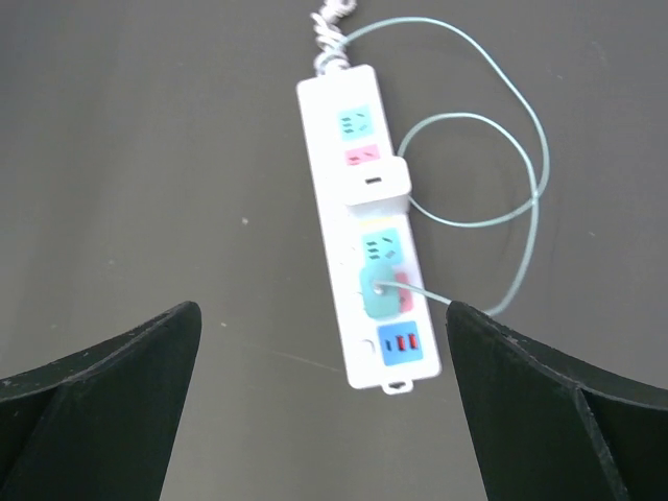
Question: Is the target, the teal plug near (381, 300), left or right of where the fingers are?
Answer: For the teal plug near (381, 300), it's right.

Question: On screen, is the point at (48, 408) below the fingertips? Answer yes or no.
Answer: Yes.

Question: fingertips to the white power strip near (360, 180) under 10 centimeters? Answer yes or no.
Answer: No

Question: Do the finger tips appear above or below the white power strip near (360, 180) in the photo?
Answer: In the photo, the finger tips are below the white power strip near (360, 180).

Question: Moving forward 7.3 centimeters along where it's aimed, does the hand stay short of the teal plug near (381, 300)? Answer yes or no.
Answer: Yes

